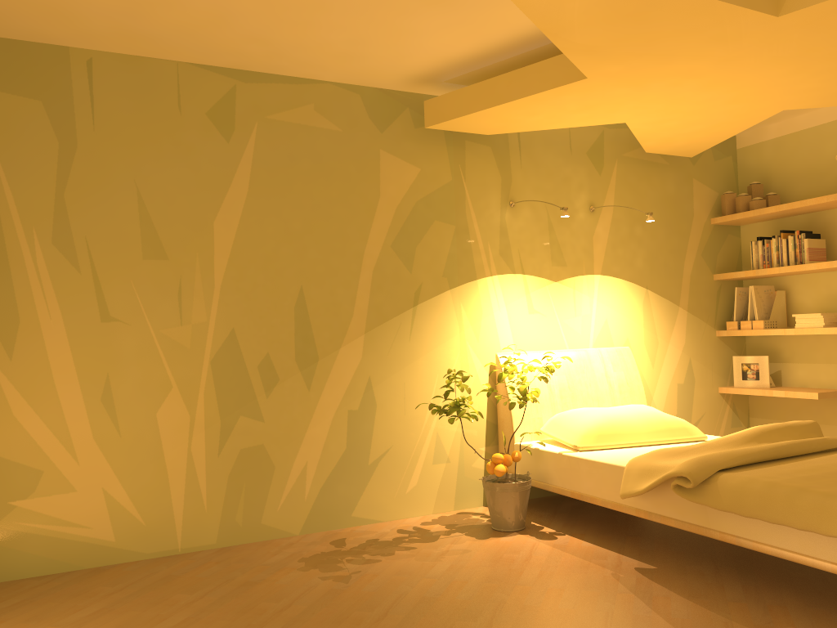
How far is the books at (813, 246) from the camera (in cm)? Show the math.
Endpoints: (811, 232), (811, 262)
Physical size ≈ 19.5 cm
Size in pixels = 262 - 232 = 30 px
Focal length ≈ 720 px
Depth = focal length · physical size / size in pixels = 720 · 19.5 / 30 = 468.0 cm
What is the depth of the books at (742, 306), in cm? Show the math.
Endpoints: (742, 287), (740, 321)
Physical size ≈ 24.4 cm
Size in pixels = √((742 - 740)² + (321 - 287)²) = 34 px
Depth = focal length · physical size / size in pixels = 720 · 24.4 / 34 = 516.7 cm
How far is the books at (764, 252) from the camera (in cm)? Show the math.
Endpoints: (765, 237), (764, 268)
Physical size ≈ 21.3 cm
Size in pixels = √((765 - 764)² + (268 - 237)²) = 31 px
Depth = focal length · physical size / size in pixels = 720 · 21.3 / 31 = 494.7 cm
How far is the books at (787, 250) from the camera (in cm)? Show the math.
Endpoints: (787, 230), (787, 265)
Physical size ≈ 23.0 cm
Size in pixels = 265 - 230 = 35 px
Depth = focal length · physical size / size in pixels = 720 · 23.0 / 35 = 473.1 cm
